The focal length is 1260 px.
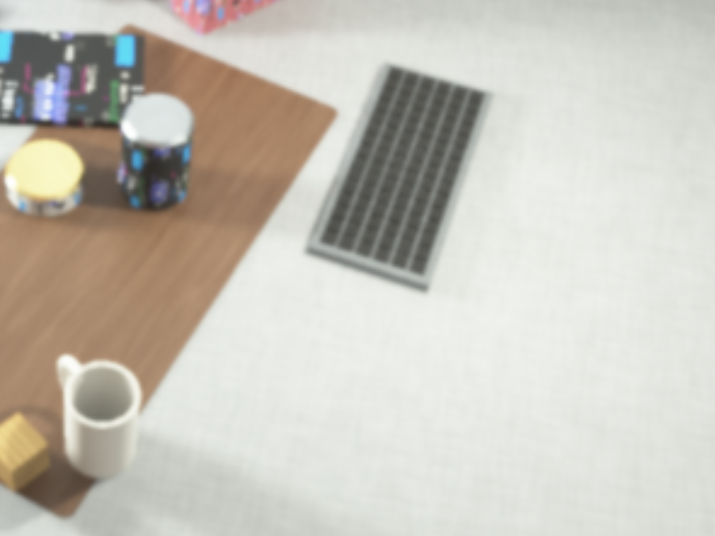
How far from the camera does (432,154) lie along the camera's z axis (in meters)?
1.443

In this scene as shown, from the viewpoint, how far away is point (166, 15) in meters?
1.537

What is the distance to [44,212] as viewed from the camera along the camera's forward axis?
4.292 feet

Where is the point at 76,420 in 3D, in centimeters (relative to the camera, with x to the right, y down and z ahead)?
(-24.3, 13.4, 107.9)

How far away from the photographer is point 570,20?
1.638 m

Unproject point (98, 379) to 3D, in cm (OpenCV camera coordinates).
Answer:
(-23.3, 10.2, 112.8)

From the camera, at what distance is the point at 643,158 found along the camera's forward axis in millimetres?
1512

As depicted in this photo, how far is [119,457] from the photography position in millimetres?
1130

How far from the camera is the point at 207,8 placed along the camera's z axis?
1.491 meters

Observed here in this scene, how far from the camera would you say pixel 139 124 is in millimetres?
1273

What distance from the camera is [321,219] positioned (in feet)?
4.475

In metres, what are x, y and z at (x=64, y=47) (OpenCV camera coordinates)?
(-0.342, -0.262, 1.457)
